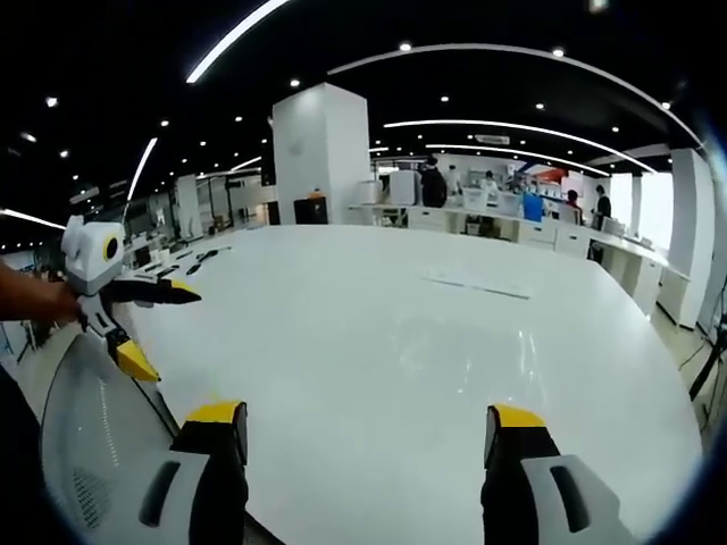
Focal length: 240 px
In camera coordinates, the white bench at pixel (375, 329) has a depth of 41cm.
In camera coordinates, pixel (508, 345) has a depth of 34cm.
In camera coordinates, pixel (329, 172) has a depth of 277cm.
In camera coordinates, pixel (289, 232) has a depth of 137cm.
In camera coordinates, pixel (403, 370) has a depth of 31cm.
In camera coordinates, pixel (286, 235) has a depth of 129cm.
